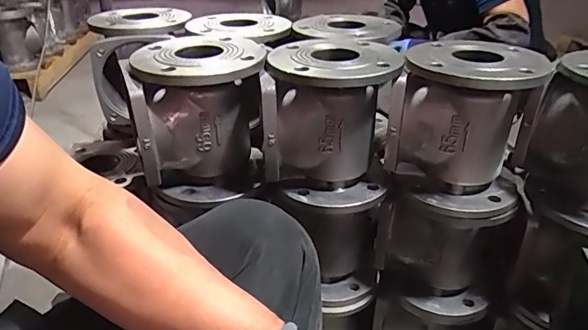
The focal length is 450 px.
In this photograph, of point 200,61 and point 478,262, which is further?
point 478,262

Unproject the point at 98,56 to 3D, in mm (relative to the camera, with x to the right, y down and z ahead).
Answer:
(-331, -184, 757)

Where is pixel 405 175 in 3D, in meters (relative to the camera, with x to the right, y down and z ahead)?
(0.178, 0.016, 0.716)

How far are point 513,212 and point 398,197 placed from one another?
6.45 inches

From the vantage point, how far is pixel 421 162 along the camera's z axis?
0.67 meters

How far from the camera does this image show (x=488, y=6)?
2178 mm

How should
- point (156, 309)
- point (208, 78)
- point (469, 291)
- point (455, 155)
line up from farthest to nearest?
point (469, 291), point (455, 155), point (208, 78), point (156, 309)

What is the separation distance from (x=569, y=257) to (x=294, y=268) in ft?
1.51

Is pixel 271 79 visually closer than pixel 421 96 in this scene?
Yes

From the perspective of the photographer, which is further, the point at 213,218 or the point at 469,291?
the point at 469,291

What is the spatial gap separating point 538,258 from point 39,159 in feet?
2.36

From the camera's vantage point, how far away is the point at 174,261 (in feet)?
1.20

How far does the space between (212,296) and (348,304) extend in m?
0.46

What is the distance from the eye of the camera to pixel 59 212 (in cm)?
35.2

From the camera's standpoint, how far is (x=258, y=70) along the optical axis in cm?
60.6

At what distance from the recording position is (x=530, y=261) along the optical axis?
0.74 meters

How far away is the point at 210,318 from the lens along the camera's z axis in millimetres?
344

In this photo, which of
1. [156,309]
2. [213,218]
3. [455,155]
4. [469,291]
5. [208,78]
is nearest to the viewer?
[156,309]

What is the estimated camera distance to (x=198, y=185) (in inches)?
26.52

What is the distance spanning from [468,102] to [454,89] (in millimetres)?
32

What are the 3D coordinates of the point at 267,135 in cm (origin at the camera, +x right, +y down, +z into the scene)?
(-3.6, -3.9, 59.6)

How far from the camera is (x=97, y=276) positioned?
360 mm

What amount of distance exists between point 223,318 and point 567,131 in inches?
22.34
